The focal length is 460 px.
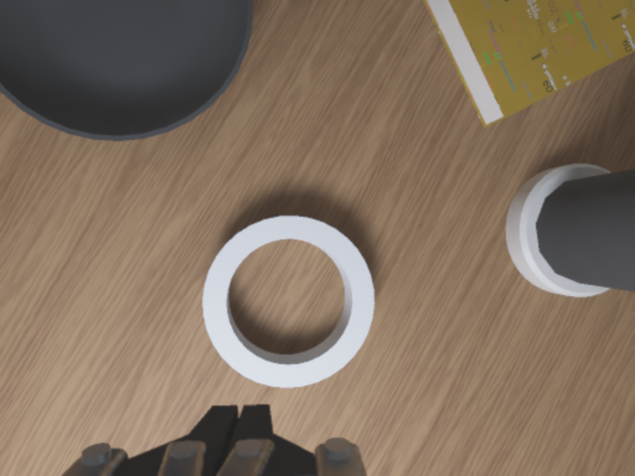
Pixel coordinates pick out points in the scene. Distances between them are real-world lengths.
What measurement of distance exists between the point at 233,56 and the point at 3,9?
0.131 metres

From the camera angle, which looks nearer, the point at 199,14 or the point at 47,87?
the point at 47,87

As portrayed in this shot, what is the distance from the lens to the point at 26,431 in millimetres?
277

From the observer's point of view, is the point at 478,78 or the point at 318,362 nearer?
the point at 318,362

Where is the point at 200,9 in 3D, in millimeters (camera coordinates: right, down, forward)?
(-73, -143, 284)

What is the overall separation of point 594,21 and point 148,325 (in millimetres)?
347

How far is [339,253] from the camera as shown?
27.7cm

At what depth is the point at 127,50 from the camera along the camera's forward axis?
11.03 inches

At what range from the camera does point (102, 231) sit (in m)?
0.282

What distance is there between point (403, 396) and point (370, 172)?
0.499 ft

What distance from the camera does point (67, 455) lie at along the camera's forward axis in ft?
0.918

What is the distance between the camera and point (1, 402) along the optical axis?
0.901ft

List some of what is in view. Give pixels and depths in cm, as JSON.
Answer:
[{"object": "bowl", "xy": [120, 62], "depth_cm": 28.0}]

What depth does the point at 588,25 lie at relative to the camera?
0.971ft

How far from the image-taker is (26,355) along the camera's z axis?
0.277m

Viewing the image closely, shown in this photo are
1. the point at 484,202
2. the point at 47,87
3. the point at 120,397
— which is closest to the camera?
the point at 47,87

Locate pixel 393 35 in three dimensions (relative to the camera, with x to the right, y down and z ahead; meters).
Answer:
(0.051, -0.136, 0.307)

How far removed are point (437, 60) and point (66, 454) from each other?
34.8 centimetres
